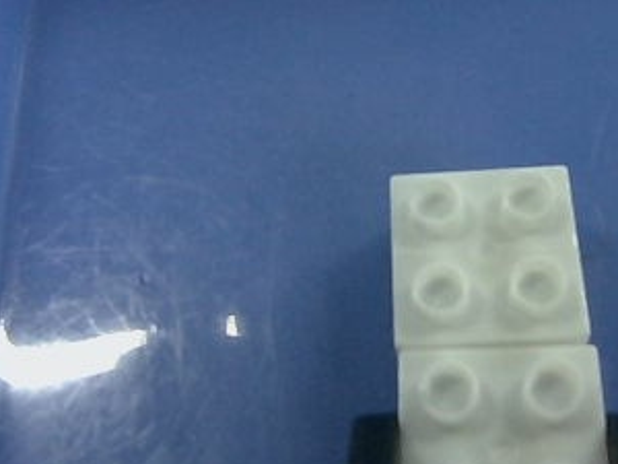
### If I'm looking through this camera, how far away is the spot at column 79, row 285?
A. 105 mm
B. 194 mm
B.

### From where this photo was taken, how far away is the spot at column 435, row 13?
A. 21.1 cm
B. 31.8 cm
A.

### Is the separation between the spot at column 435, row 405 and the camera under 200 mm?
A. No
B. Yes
B.

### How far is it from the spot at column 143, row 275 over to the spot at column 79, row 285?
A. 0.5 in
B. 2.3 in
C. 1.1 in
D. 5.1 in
A.

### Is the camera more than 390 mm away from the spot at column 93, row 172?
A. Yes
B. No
B.

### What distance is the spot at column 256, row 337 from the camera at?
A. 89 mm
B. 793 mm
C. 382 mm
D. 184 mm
D.

